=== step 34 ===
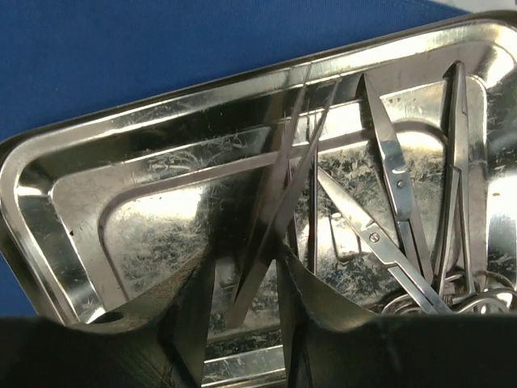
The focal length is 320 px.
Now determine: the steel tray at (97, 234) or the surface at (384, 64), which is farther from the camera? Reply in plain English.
Comparing how far the steel tray at (97, 234) and the surface at (384, 64) are from the camera, the farther is the steel tray at (97, 234).

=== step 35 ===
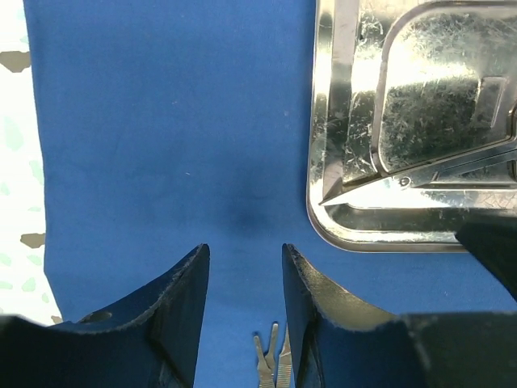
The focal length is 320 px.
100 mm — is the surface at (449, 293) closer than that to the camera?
No.

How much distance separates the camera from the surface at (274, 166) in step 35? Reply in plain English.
The distance from the camera to the surface at (274, 166) in step 35 is 173 mm.

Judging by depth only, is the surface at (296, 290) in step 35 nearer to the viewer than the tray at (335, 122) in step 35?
Yes.

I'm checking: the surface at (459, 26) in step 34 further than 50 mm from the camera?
Yes.

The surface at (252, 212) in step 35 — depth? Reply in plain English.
In camera coordinates, the surface at (252, 212) in step 35 has a depth of 183 mm.

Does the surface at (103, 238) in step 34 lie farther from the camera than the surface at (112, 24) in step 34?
Yes.

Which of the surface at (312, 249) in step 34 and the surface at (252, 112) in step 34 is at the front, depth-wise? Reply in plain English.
Between the surface at (312, 249) in step 34 and the surface at (252, 112) in step 34, the one more in the foreground is the surface at (252, 112) in step 34.

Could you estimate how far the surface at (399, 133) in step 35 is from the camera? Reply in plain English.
The distance from the camera to the surface at (399, 133) in step 35 comes out to 167 mm.

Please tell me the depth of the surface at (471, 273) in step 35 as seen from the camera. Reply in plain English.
The distance from the camera to the surface at (471, 273) in step 35 is 193 mm.

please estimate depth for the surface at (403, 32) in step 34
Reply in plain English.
Looking through the camera, the surface at (403, 32) in step 34 is about 119 mm away.

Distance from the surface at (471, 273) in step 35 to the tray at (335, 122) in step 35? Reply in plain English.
A string stretched from the tray at (335, 122) in step 35 to the surface at (471, 273) in step 35 would measure 128 mm.

